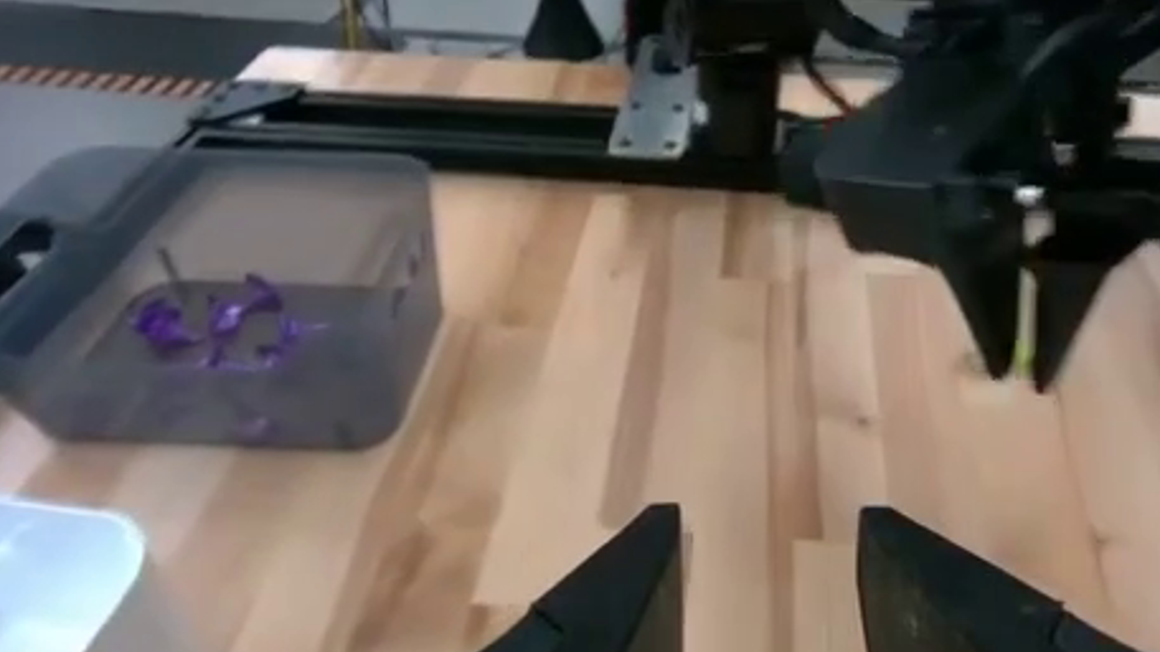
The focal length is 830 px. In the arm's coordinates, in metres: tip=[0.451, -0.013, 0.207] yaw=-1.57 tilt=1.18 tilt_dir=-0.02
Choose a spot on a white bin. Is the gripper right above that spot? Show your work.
White bin: pixel (34, 622)
Where the gripper would land: below the picture
Gap right in the picture ~ -0.260 m
Gap up in the picture ~ 0.104 m
Picture right, in the arm's axes = (cos(yaw), sin(yaw)) = (cos(-1.57), sin(-1.57)) = (0.001, -1.000)
Picture up, in the arm's axes = (-sin(yaw), cos(yaw)) = (1.000, 0.001)
Move = gap right * picture right + gap up * picture up = -0.260 * (0.001, -1.000) + 0.104 * (1.000, 0.001) = (0.104, 0.260) m
Goal = tip + move = (0.451, -0.013) + (0.104, 0.260) = (0.555, 0.247) m
Distance to move = sqrt(0.104**2 + 0.260**2) = 0.280 m
Lined up (within 0.02 m)? 0.280 >= 0.02, so no
